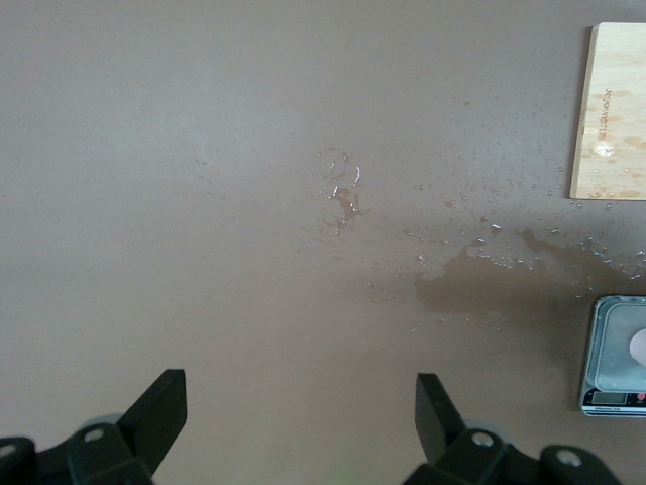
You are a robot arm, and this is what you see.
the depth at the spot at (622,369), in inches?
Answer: Around 23.4in
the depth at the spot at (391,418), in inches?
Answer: Around 25.6in
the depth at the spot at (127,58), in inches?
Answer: Around 21.4in
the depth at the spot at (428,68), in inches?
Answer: Around 21.7in
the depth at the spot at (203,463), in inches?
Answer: Around 26.0in
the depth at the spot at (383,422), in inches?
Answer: Around 25.6in
